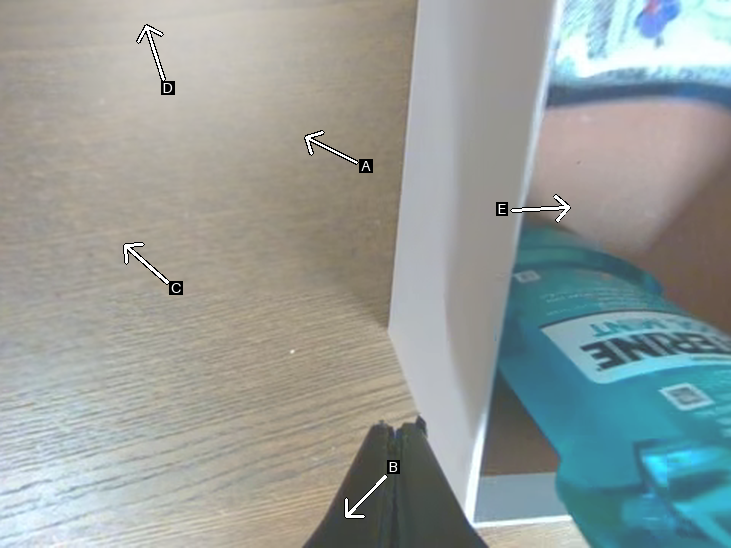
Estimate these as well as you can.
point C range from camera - 167mm
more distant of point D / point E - Point E
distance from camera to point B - 62mm
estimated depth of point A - 162mm
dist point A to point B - 126mm
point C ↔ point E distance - 156mm
